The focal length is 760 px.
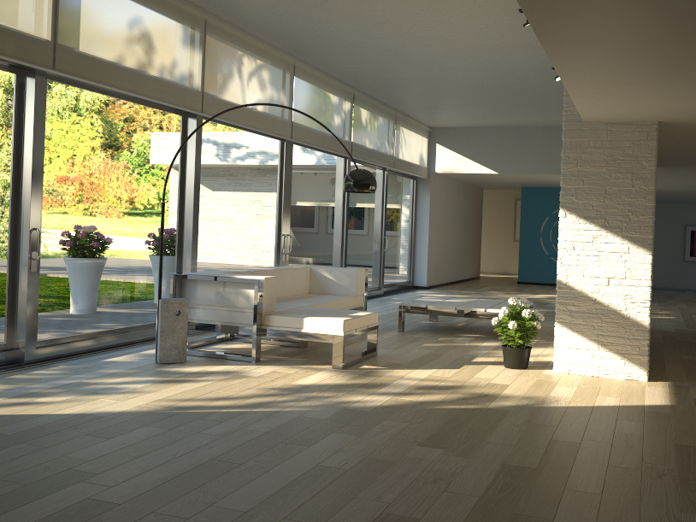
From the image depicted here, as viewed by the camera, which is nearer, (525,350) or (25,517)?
(25,517)

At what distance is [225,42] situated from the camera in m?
7.43

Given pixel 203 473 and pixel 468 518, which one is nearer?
pixel 468 518

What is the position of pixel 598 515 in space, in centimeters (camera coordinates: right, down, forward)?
(95, 96, 287)

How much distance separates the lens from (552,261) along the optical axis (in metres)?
16.7

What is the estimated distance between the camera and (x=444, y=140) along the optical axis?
1405 cm

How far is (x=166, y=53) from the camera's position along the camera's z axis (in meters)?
6.57

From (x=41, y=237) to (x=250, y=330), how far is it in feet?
5.48

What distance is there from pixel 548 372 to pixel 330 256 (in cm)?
482

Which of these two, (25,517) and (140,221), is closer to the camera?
(25,517)

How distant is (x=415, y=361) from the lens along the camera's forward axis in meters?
6.18

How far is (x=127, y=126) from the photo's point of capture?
640cm

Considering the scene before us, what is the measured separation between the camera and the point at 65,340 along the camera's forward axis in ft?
19.3

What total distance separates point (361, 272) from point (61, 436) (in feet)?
14.7

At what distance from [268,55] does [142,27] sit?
2192 mm

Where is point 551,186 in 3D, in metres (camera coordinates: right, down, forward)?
(4.49, -1.64, 16.49)

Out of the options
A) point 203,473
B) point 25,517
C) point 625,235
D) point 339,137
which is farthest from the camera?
point 339,137

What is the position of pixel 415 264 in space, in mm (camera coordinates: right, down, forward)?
(1273, 62, 14318)

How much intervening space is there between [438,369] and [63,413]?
9.17 feet

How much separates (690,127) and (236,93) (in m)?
4.30

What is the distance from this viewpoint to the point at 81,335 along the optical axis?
19.8 ft

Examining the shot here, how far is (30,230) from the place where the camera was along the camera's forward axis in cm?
544

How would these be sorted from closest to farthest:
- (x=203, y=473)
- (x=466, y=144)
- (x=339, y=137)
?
(x=203, y=473)
(x=339, y=137)
(x=466, y=144)
